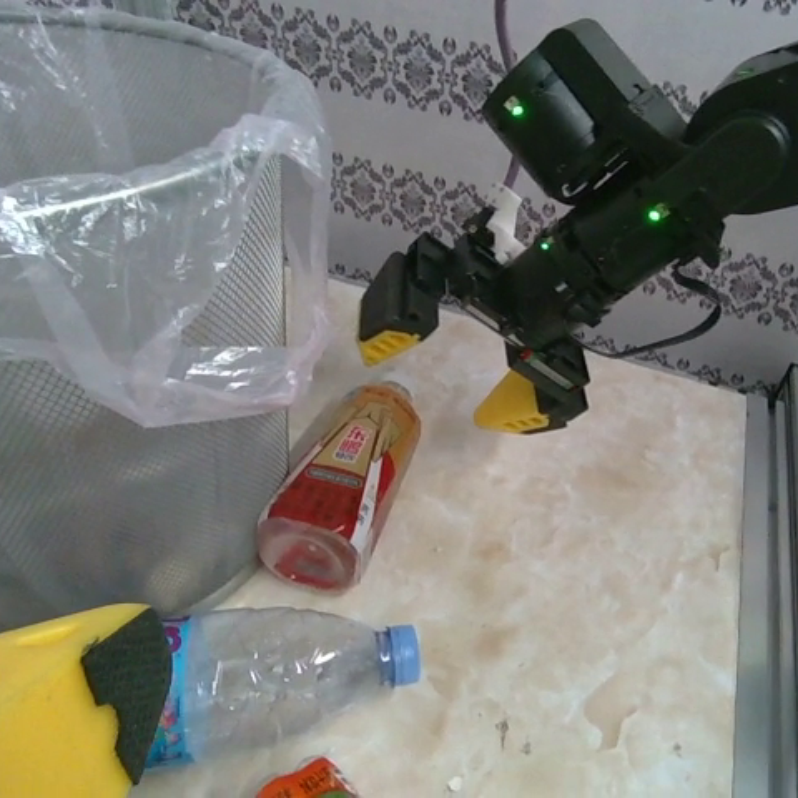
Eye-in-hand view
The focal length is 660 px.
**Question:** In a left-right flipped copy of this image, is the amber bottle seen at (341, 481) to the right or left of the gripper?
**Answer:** right

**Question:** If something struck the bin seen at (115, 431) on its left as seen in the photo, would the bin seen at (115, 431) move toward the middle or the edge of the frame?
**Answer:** the middle

